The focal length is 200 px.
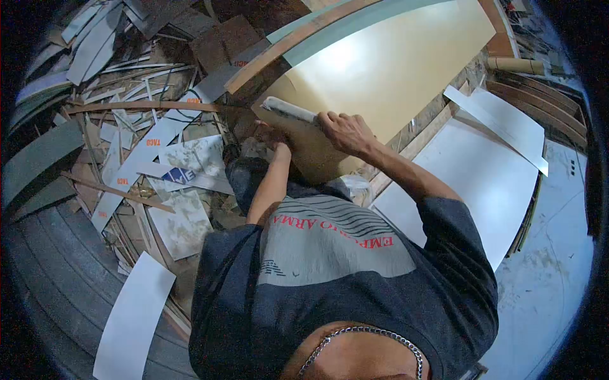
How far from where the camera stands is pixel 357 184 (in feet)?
5.148

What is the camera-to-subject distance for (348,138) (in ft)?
1.266

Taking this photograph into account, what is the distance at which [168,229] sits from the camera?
114.9 centimetres

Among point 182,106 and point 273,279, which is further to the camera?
point 182,106

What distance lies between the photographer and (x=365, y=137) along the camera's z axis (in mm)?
379

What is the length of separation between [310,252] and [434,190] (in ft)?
0.862

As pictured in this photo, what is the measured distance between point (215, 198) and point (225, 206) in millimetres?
88

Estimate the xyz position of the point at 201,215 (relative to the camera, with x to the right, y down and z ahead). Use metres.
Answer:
(-0.697, 0.166, 1.226)

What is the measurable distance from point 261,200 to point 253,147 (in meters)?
0.900

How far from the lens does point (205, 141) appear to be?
112.1 cm

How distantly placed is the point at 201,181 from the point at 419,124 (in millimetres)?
1911

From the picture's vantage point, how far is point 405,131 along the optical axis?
1507 mm

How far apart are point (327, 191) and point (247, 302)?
1.395ft

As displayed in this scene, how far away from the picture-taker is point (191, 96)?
1.001 m

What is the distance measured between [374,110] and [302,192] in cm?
179.7

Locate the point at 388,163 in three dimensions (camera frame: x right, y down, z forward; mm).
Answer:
(172, -56, 360)

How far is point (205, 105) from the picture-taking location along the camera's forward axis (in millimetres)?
1033

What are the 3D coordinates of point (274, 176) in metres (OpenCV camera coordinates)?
(-0.064, -0.036, 0.445)

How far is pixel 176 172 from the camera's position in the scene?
3.554ft
